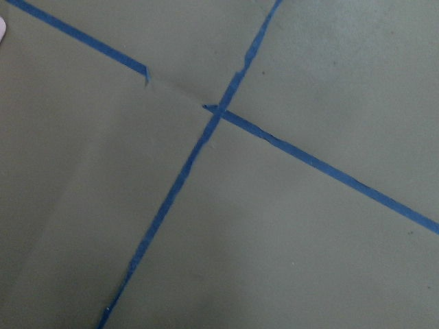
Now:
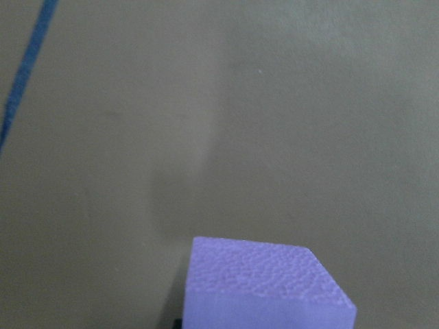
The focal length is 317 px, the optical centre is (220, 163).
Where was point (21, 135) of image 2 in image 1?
[138, 281]
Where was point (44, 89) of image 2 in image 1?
[156, 254]
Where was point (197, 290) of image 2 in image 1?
out of view
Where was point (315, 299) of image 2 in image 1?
out of view
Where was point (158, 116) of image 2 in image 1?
[227, 281]
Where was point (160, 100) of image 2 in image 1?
[229, 271]
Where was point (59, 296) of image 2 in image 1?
out of view
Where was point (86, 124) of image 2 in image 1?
[180, 280]
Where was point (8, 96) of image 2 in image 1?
[131, 256]
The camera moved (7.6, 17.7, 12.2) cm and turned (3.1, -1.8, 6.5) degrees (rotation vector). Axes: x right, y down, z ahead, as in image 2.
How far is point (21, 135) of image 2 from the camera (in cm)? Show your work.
Same point in image 1: (138, 281)
Lens distortion: small
Without the rotation = (138, 281) rotated by (-3.1, 1.8, -6.5) degrees = (162, 308)
Shift in y = 308 - 135 = 173 px
Pixels from centre = 308 - 163 = 145 px
Depth = (focal length × move down - pixels from centre × move ahead) / shift = (317 × 17.7 - 145 × 12.2) / 173 = (5610.9 - 1769) / 173 = 3841.9 / 173 = 22.2 cm
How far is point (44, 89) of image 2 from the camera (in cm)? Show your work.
Same point in image 1: (156, 254)
Lens distortion: small
Without the rotation = (156, 254) rotated by (-3.1, 1.8, -6.5) degrees = (177, 279)
Shift in y = 279 - 89 = 190 px
Pixels from centre = 279 - 163 = 116 px
Depth = (focal length × move down - pixels from centre × move ahead) / shift = (317 × 17.7 - 116 × 12.2) / 190 = (5610.9 - 1415.2) / 190 = 4195.7 / 190 = 22.1 cm
